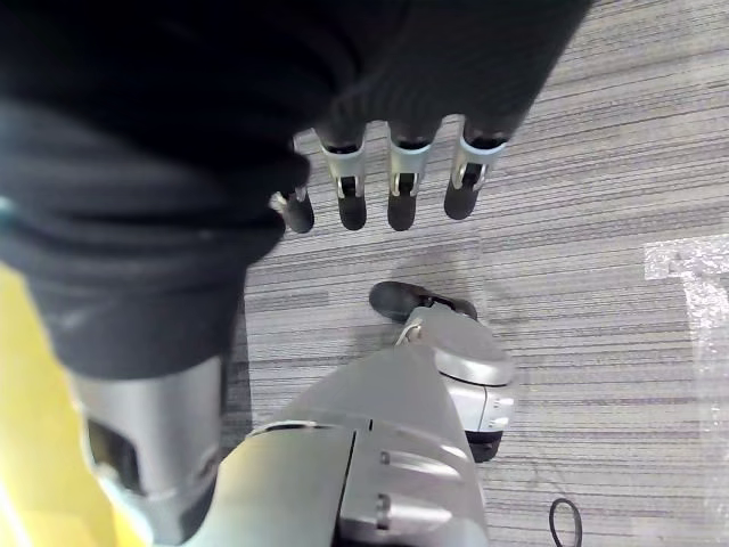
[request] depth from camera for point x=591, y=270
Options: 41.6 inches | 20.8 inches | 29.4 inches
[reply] 20.8 inches
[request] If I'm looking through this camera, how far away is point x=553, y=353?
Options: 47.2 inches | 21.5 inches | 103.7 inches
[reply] 21.5 inches
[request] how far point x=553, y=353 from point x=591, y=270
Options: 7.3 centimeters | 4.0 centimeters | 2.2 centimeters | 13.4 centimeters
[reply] 13.4 centimeters
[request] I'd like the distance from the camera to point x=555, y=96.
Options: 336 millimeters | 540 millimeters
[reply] 540 millimeters
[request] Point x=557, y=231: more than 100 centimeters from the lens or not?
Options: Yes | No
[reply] No
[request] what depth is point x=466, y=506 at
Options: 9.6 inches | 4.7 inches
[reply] 4.7 inches
